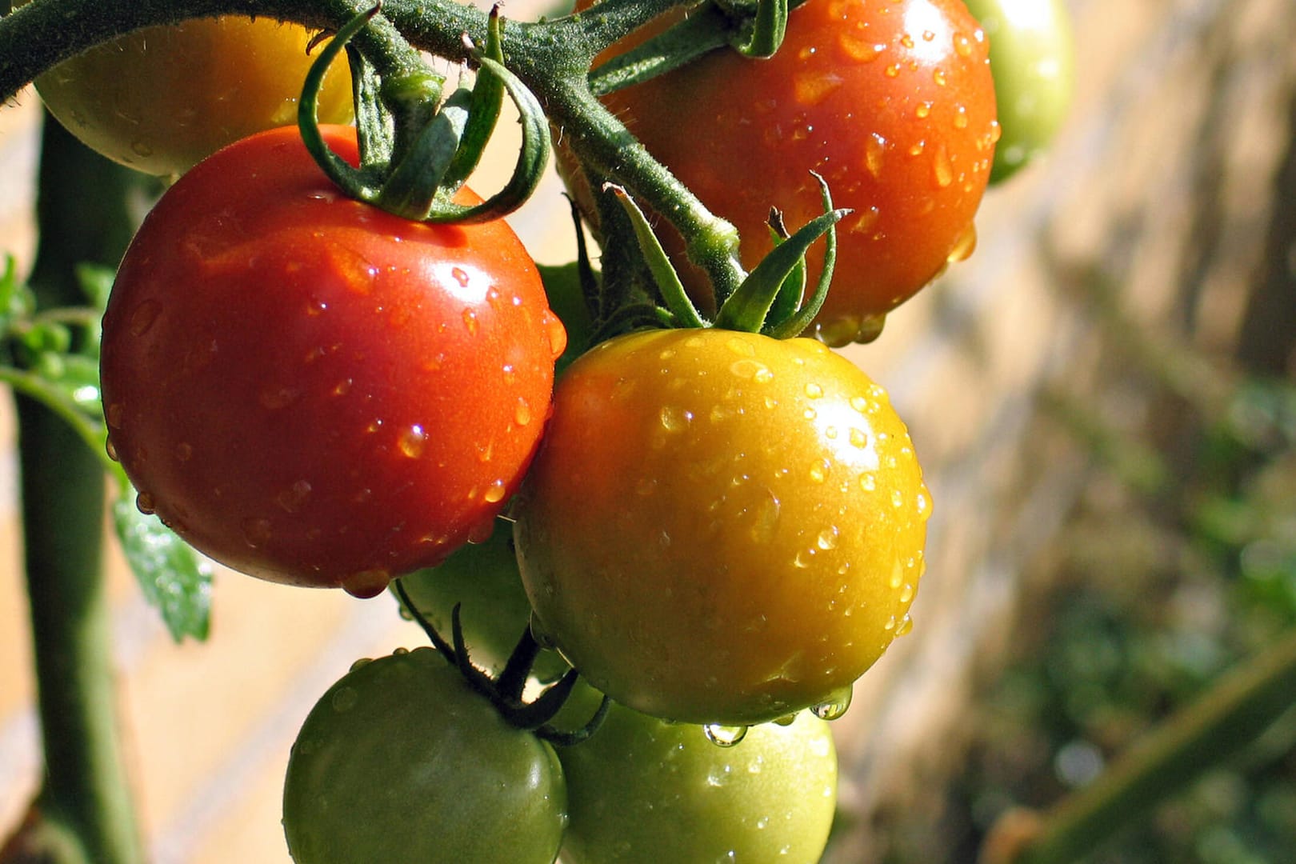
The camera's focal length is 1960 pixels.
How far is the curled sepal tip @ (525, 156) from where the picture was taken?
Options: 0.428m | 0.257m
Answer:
0.257m
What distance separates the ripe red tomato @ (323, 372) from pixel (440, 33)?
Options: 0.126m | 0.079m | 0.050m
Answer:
0.050m
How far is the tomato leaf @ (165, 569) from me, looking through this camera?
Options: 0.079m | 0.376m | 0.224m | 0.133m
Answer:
0.376m
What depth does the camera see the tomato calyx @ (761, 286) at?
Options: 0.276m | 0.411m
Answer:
0.276m
